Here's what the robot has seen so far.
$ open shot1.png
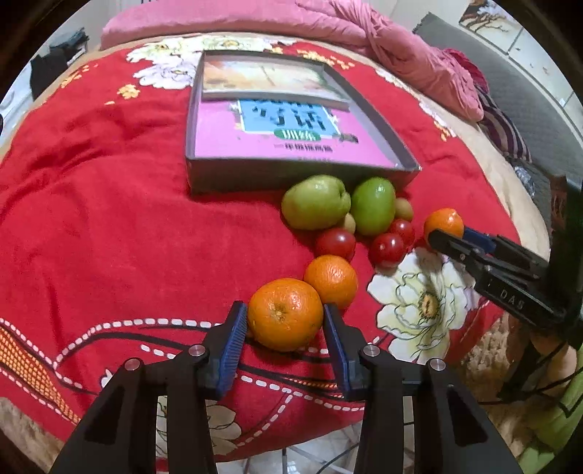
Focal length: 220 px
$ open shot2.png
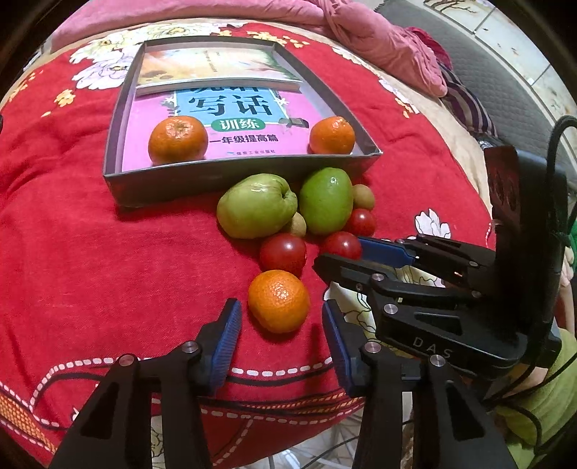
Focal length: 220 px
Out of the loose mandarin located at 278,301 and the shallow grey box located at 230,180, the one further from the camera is the shallow grey box.
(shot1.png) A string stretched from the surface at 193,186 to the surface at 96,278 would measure 99 millimetres.
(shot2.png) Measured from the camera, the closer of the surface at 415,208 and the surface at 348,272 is the surface at 348,272.
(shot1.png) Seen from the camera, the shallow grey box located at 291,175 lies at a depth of 166 millimetres.
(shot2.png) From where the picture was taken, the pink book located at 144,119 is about 149 millimetres away.
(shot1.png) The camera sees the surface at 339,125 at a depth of 247 millimetres.
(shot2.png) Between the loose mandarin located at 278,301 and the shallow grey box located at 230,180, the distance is 84 millimetres.
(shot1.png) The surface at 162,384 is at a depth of 61 millimetres.
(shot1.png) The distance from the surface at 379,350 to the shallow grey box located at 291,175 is 136 millimetres.
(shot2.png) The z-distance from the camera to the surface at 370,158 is 177 millimetres.
